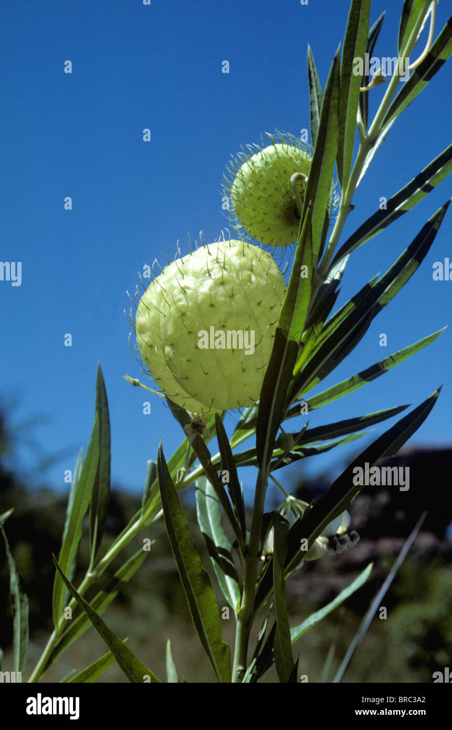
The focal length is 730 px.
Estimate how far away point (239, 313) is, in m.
0.248
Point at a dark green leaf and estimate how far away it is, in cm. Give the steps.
Location: (284, 348)
Opposite edges: (260, 464), (315, 153)
Span in pixels = sqrt((315 - 260)^2 + (464 - 153)^2) = 316 px
Real span ≈ 11.3 cm
Distance from the camera = focal length * real span / span in pixels = 730 * 11.3 / 316 = 26.1 cm
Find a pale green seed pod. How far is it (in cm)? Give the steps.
Location: (211, 326)
Opposite edges: (185, 406), (240, 241)
Span in pixels = sqrt((240 - 185)^2 + (406 - 241)^2) = 174 px
Real span ≈ 6.1 cm
Distance from the camera = focal length * real span / span in pixels = 730 * 6.1 / 174 = 25.6 cm
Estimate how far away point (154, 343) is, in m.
0.264
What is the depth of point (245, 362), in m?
0.255
